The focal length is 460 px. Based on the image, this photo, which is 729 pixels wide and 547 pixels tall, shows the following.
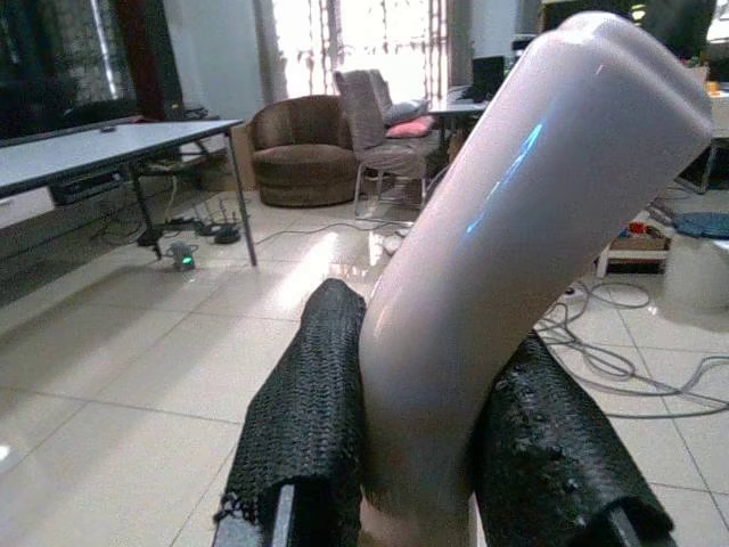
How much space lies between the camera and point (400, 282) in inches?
2.78

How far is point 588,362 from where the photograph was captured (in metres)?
1.249

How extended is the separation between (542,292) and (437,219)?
0.018m

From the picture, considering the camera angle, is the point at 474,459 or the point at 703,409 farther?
the point at 703,409

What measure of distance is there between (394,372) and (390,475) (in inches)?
0.71

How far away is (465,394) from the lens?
66 millimetres

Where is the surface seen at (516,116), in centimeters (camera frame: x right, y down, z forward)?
(2.1, -2.1, 6.4)

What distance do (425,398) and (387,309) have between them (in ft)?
0.046

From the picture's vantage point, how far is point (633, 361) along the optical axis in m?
1.238

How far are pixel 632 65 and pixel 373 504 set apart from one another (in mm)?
76

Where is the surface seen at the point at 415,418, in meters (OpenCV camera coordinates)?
(0.007, 0.022, 0.068)

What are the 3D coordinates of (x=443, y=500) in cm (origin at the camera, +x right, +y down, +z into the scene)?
(1.2, 3.6, 7.1)

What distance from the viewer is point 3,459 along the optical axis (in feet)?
3.589

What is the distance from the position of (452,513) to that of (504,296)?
36 millimetres

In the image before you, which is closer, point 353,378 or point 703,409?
point 353,378

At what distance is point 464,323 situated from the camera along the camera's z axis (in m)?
0.063

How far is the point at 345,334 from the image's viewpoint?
76 millimetres

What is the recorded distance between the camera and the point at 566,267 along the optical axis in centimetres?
6.3

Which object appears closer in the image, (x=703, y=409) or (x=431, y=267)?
(x=431, y=267)

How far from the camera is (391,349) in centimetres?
6.9

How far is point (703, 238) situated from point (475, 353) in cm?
160.2
